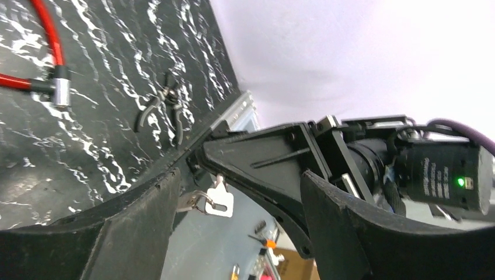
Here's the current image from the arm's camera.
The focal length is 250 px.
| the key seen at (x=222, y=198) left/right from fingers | 0.011 meters to the left |
